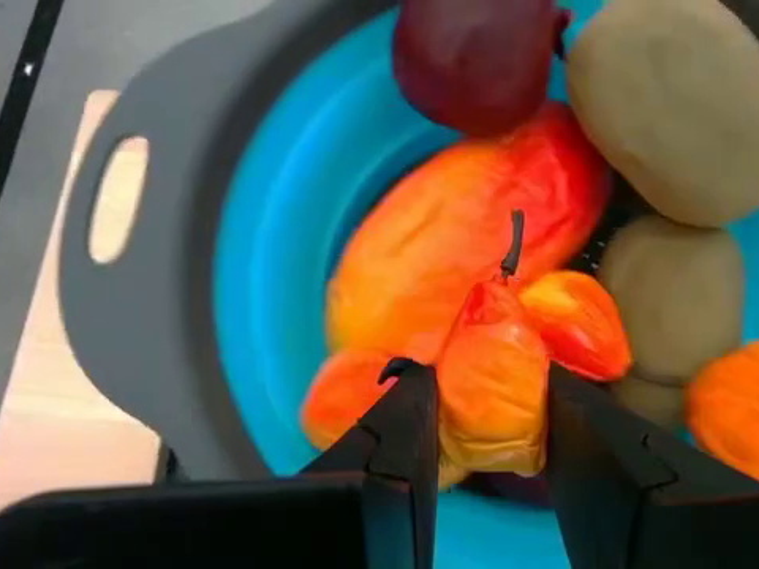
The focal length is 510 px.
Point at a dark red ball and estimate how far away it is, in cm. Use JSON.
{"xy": [476, 64], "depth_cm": 13.7}
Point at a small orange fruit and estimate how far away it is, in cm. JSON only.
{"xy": [495, 380], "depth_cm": 9.1}
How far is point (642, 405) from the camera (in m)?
0.151
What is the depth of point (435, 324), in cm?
14.4
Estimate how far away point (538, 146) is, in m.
0.158
